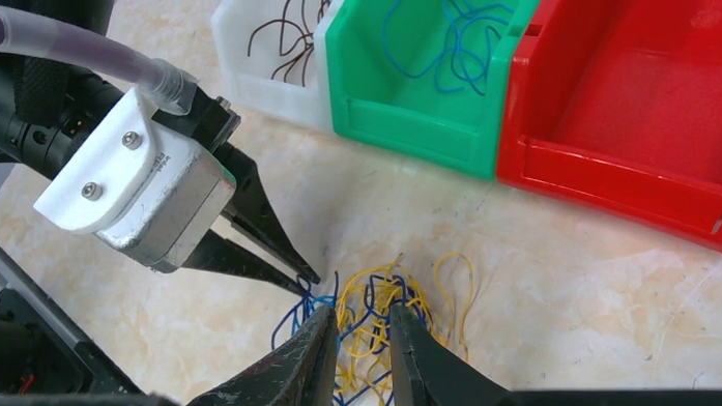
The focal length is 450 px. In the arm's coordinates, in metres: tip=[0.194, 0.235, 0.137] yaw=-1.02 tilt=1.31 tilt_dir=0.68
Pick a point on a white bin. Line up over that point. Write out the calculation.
White bin: at (294, 103)
Where the gripper would land: (463, 369)
Offset right in the image ≈ -0.098 m
Offset up in the image ≈ 0.189 m
Image right, in the arm's axes = (cos(yaw), sin(yaw)) = (cos(-1.02), sin(-1.02)) = (0.523, -0.852)
Image up, in the arm's axes = (-sin(yaw), cos(yaw)) = (0.852, 0.523)
Move = offset right × image right + offset up × image up = -0.098 × (0.523, -0.852) + 0.189 × (0.852, 0.523) = (0.110, 0.182) m
Goal = tip + move = (0.194, 0.235) + (0.110, 0.182) = (0.304, 0.417) m
Length of the move = √(0.110² + 0.182²) = 0.213 m
Lined up to begin with (within 0.02 m)? 0.213 ≥ 0.02, so no
